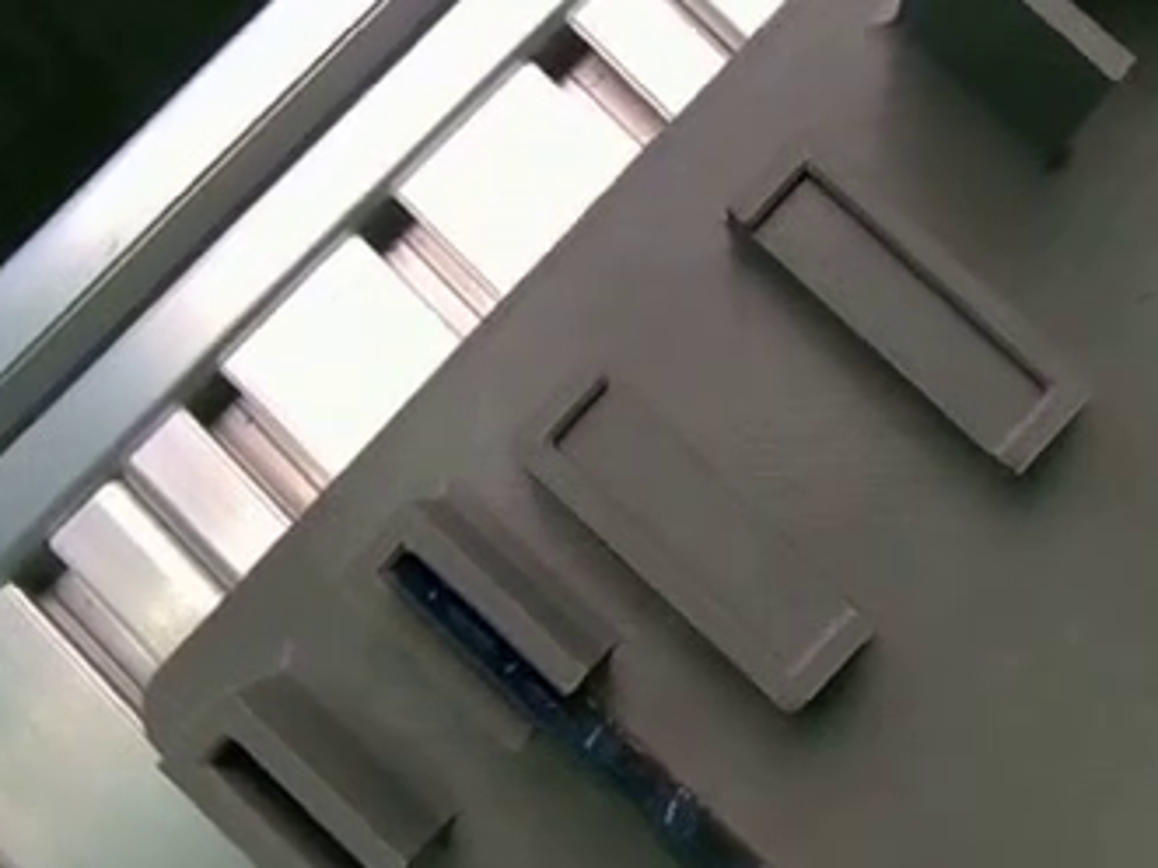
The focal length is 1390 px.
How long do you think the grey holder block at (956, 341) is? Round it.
2 inches

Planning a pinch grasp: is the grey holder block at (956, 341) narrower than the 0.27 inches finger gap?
nope

